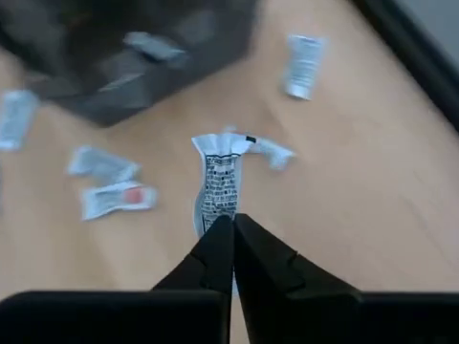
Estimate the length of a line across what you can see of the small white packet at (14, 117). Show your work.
True size ≈ 6.4 cm
Edge pixels: (3, 149), (24, 90)
Apparent size = √((24 − 3)² + (149 − 90)²) = 63 px
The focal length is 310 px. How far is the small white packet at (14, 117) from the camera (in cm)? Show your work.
Depth = focal length × true size / apparent size = 310 × 6.4 / 63 = 31.5 cm
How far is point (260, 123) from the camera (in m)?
0.27
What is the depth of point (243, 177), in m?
0.26
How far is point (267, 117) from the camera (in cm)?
26.7
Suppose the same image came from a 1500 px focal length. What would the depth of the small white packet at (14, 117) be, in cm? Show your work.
Depth = focal length × true size / apparent size = 1500 × 6.4 / 63 = 152.4 cm
